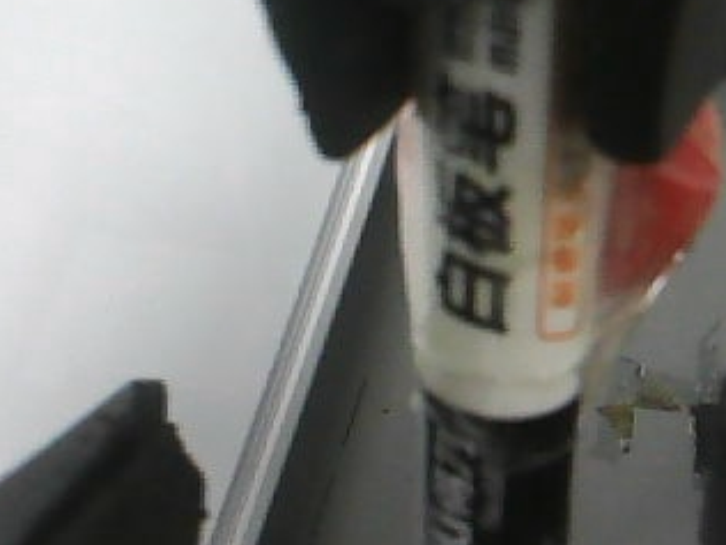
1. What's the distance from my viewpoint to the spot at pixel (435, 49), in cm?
7.8cm.
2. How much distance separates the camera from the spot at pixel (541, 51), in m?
0.075m.
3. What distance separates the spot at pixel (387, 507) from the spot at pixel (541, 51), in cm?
103.5cm.
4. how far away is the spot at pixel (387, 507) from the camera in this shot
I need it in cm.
108.3cm.
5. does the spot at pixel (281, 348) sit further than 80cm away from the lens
No.
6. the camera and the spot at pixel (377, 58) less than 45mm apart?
No.
